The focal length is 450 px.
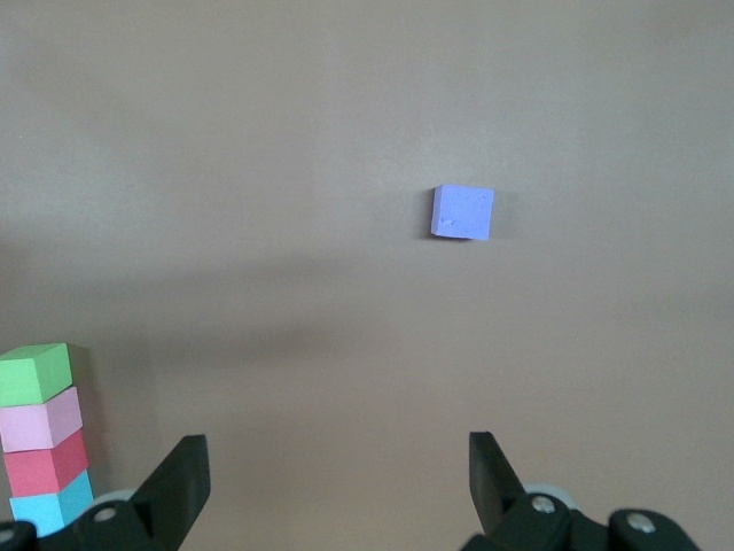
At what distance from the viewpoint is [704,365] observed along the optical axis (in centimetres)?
60.0

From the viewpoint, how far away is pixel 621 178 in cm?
56.4

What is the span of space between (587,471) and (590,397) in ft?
0.36

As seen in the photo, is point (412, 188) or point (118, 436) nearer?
point (412, 188)

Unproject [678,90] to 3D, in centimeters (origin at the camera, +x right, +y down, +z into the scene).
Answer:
(38.4, -23.3, 54.7)

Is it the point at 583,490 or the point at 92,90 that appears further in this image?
the point at 583,490

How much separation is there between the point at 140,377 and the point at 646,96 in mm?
754

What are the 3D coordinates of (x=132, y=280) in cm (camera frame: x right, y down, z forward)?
(-31.5, 0.4, 58.4)

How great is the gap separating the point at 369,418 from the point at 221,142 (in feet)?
1.35

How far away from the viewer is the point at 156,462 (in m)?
0.62

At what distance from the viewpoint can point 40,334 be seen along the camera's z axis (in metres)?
0.60

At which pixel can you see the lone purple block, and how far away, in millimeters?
(465,211), 509 millimeters

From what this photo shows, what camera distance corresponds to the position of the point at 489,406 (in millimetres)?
610

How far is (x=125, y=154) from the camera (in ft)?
1.84

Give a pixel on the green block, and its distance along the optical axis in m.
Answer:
[34,372], 0.524 m

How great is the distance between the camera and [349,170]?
56.3 centimetres

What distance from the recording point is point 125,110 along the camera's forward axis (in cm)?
55.2

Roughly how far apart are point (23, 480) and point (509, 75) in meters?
0.77

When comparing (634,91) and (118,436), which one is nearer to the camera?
(634,91)
